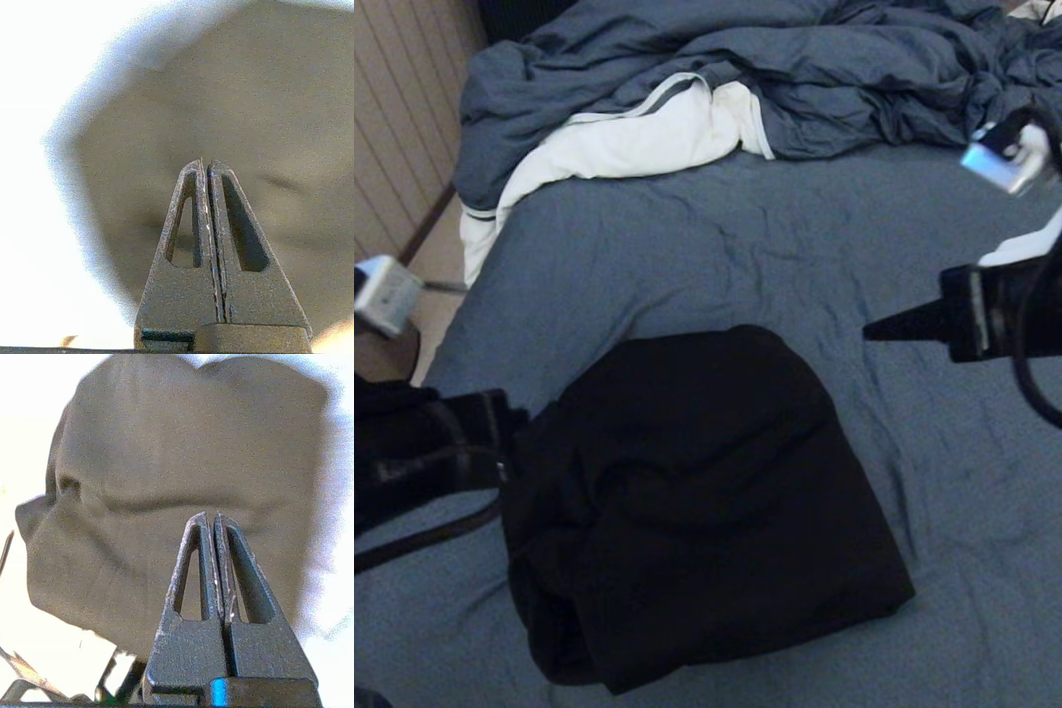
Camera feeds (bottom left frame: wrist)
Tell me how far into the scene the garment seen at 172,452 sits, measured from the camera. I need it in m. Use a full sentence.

Along the camera's viewing axis, the garment seen at 172,452 is 0.272 m out.

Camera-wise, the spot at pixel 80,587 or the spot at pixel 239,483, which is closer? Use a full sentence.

The spot at pixel 80,587 and the spot at pixel 239,483 differ in depth, and the closer of them is the spot at pixel 239,483.

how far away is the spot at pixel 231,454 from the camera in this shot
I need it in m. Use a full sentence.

From the lens, the spot at pixel 231,454 is about 0.264 m away.

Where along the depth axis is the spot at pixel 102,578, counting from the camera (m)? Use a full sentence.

The distance between the lens and the spot at pixel 102,578 is 0.305 m.

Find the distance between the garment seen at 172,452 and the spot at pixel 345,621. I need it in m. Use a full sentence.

The spot at pixel 345,621 lies at a distance from the garment seen at 172,452 of about 0.200 m.

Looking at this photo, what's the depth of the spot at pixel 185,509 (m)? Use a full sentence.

The spot at pixel 185,509 lies at roughly 0.278 m from the camera.

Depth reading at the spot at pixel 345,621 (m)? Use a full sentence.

The distance between the lens and the spot at pixel 345,621 is 0.251 m.

